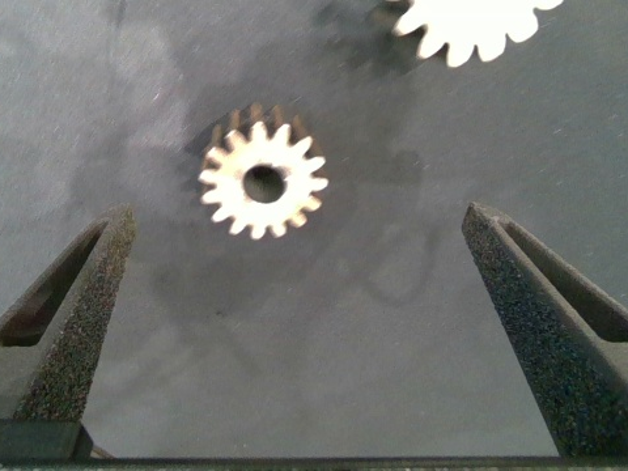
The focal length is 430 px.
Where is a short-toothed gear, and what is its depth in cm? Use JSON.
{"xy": [261, 151], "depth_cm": 13.9}
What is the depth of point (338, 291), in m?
0.202
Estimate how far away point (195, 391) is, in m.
0.235
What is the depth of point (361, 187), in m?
0.174
